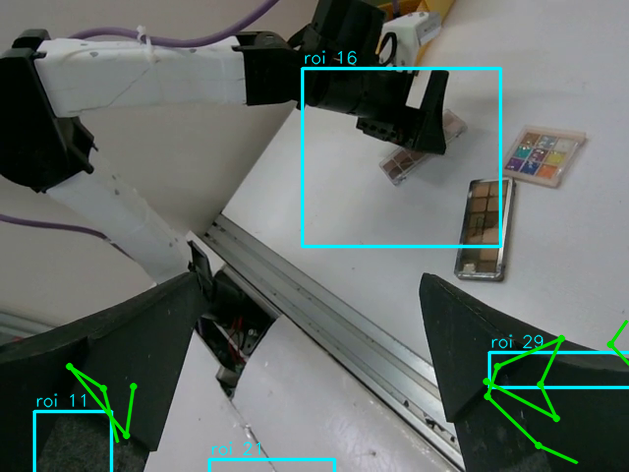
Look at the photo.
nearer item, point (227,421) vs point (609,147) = point (609,147)
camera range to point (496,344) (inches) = 3.3
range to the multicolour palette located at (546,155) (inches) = 17.5
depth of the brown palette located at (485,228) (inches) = 17.6
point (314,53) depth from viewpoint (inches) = 15.6
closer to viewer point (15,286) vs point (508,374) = point (508,374)
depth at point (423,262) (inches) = 19.0
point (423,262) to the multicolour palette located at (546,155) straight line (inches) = 7.4
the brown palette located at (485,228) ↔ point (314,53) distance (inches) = 10.7
